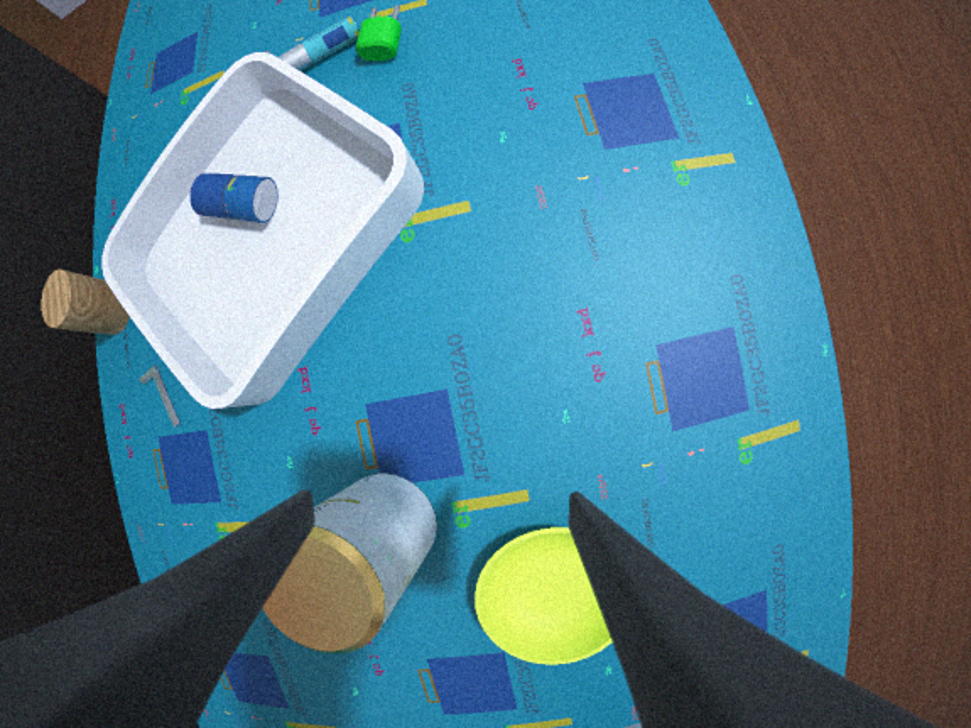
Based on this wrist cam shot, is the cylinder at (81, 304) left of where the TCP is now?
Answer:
Yes
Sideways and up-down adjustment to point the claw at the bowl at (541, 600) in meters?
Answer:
0.053m to the right, 0.139m down
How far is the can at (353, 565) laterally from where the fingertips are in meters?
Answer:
0.041m to the left
